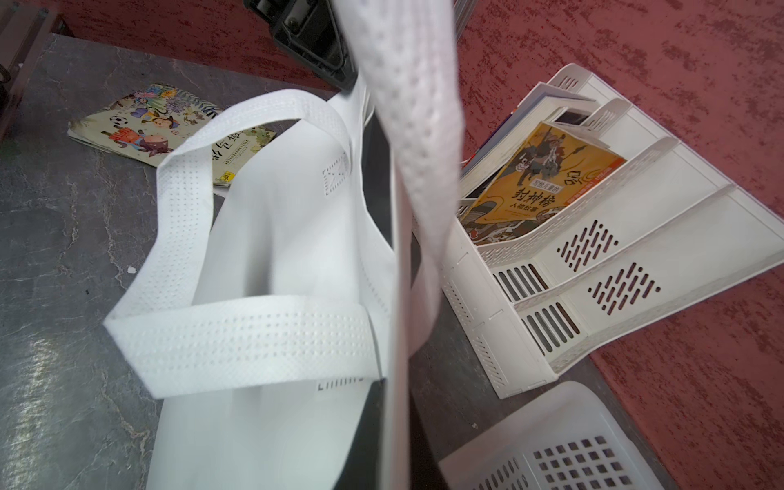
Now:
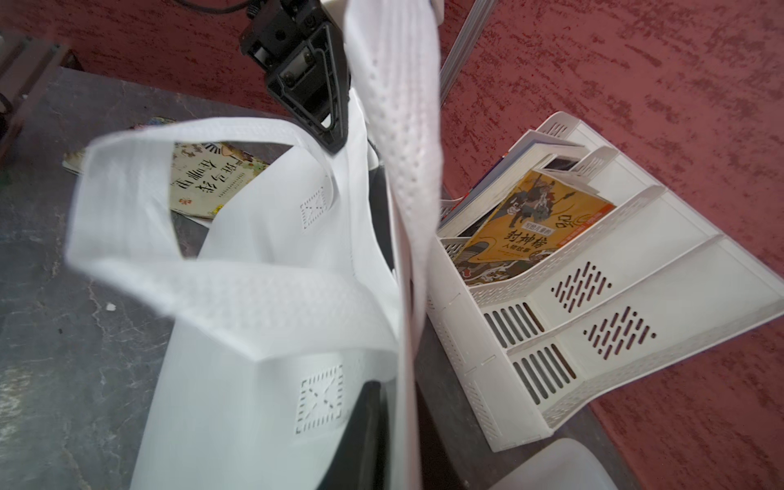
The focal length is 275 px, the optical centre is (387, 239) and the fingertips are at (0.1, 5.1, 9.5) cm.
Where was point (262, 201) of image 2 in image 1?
[276, 171]
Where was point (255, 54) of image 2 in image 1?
[257, 6]
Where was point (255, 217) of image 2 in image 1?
[269, 187]
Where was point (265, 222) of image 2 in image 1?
[281, 191]
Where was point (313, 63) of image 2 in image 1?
[315, 4]
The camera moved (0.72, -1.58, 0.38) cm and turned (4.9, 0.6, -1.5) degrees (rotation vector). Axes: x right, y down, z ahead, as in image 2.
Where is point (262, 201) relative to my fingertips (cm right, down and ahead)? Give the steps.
Match in image 1: (276, 171)
Lens distortion: small, but non-square pixels can throw off triangulation
Estimated depth ~ 25.6 cm
Right of the camera ~ -11.6 cm
Down from the camera ~ -3.3 cm
From the fingertips = (right, down, depth) - fingertips = (-11.6, -3.3, 25.6) - (0.1, 5.1, 9.5) = (-11.7, -8.4, 16.1) cm
Would closing now pinch that exact spot? no
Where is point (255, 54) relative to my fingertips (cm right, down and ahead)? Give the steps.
Match in image 1: (257, 6)
Lens distortion: small, but non-square pixels can throw off triangulation
Estimated depth ~ 19.9 cm
Right of the camera ~ -9.5 cm
Down from the camera ~ -12.5 cm
From the fingertips = (right, down, depth) - fingertips = (-9.5, -12.5, 19.9) - (0.1, 5.1, 9.5) = (-9.6, -17.6, 10.4) cm
Would closing now pinch that exact spot? no
